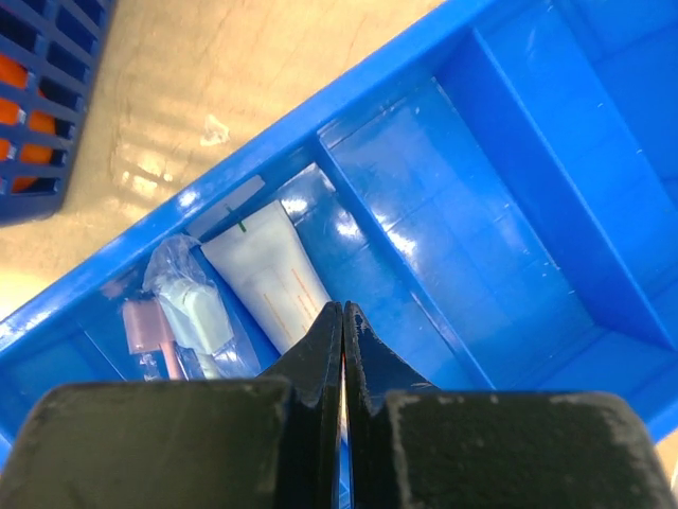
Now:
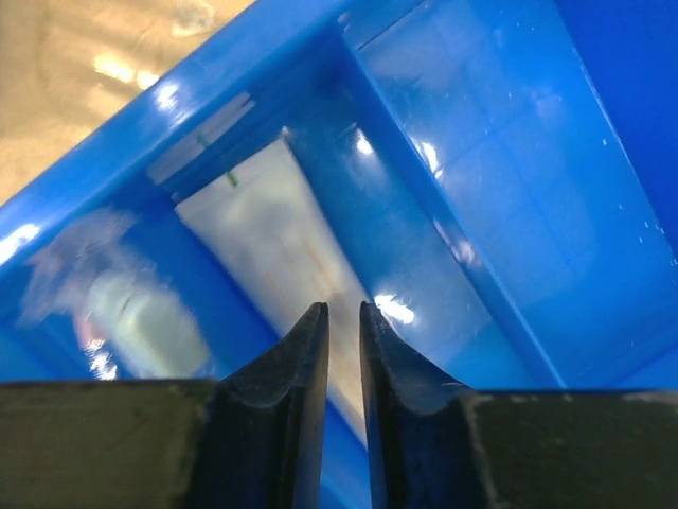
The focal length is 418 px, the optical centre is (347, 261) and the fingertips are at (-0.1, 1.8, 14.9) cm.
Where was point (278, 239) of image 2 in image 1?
[274, 269]
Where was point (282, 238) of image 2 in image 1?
[277, 269]
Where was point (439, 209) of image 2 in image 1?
[391, 254]
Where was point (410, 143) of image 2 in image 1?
[367, 208]
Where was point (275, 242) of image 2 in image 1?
[272, 272]
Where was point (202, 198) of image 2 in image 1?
[221, 241]
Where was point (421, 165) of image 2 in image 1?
[376, 222]
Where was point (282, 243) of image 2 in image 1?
[277, 272]
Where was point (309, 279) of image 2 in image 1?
[297, 298]
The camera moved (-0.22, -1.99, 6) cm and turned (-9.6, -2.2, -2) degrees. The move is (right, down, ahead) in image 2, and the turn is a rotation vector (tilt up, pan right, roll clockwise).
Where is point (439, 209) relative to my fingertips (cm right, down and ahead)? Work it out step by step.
Same point in image 1: (391, 254)
Lens distortion: small
Without the rotation = (391, 254) rotated by (9.6, 2.2, 2) degrees = (410, 185)
Parallax in x = 410 - 439 = -29 px
Pixels from centre = 410 - 347 = 63 px
Depth = (focal length · move right - pixels from centre · move ahead) / parallax = (418 · (-0.22) - 63 · 6) / (-29) = (-91.96 - 378) / (-29) = -469.96 / (-29) = 16.2 cm
Right of the camera = (x - centre x) · depth / focal length = (439 - 347) · 16.2 / 418 = 3.6 cm
Down from the camera = (y - centre y) · depth / focal length = (209 - 261) · 16.2 / 418 = -2.0 cm
Offset = (right, down, depth) - fingertips = (3.6, -2.0, 16.2) - (-0.1, 1.8, 14.9) = (3.7, -3.8, 1.3) cm
Would closing now pinch that exact spot? no
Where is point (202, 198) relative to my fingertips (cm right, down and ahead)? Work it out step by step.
Same point in image 1: (221, 241)
Lens distortion: small
Without the rotation = (221, 241) rotated by (9.6, 2.2, 2) degrees = (238, 166)
Parallax in x = 238 - 202 = 36 px
Pixels from centre = 238 - 347 = -109 px
Depth = (focal length · move right - pixels from centre · move ahead) / parallax = (418 · (-0.22) - (-109) · 6) / 36 = (-91.96 - (-654)) / 36 = 562.04 / 36 = 15.6 cm
Right of the camera = (x - centre x) · depth / focal length = (202 - 347) · 15.6 / 418 = -5.4 cm
Down from the camera = (y - centre y) · depth / focal length = (198 - 261) · 15.6 / 418 = -2.4 cm
Offset = (right, down, depth) - fingertips = (-5.4, -2.4, 15.6) - (-0.1, 1.8, 14.9) = (-5.3, -4.2, 0.7) cm
Would closing now pinch that exact spot? no
